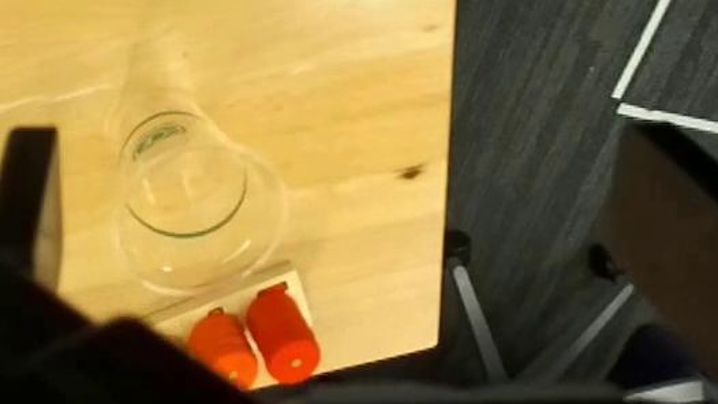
point 572,371 compared to point 347,209, nearer ... point 347,209
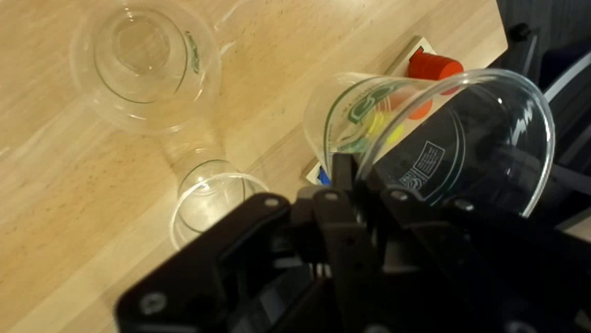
point 54,313 compared to point 166,28, nearer ... point 166,28
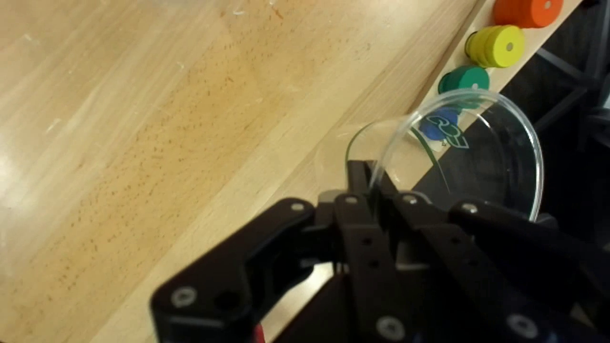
point 595,75 compared to point 330,218, nearer ... point 330,218
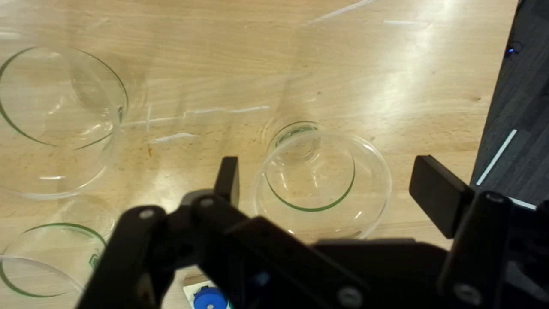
point 168,79 compared to point 498,150, nearer ... point 168,79
